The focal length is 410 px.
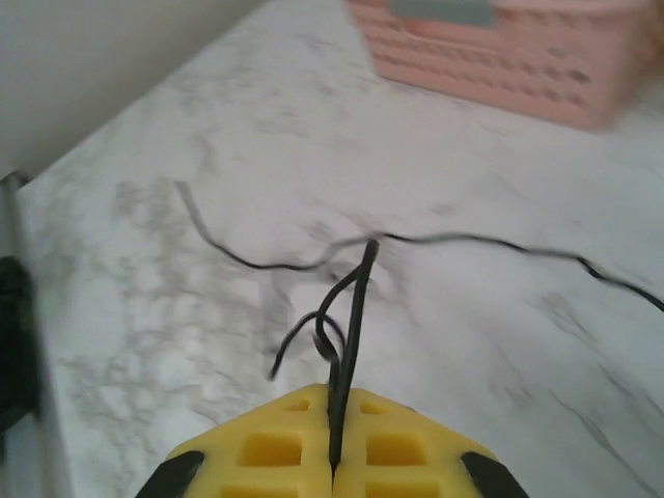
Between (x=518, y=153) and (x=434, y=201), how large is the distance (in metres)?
0.061

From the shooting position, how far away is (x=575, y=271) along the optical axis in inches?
7.89

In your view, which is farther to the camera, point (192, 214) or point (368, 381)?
point (192, 214)

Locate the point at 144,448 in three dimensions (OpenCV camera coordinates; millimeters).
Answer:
(-108, 113, 233)

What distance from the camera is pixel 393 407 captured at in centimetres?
8.0

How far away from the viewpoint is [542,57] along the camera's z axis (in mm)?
222

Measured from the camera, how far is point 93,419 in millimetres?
259

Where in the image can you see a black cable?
(357,312)

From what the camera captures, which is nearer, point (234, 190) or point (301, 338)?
point (301, 338)

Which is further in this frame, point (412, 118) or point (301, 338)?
point (412, 118)

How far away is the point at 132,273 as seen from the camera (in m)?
0.331

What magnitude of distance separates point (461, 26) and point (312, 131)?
0.148m

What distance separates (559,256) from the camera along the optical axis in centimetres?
20.8

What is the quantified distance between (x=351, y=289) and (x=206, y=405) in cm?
10.6

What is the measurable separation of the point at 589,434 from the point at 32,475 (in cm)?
30.8

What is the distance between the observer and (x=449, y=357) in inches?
7.85

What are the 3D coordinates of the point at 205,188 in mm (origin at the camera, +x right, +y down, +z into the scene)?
(-111, -56, 361)

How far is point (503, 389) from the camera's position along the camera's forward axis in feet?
0.598
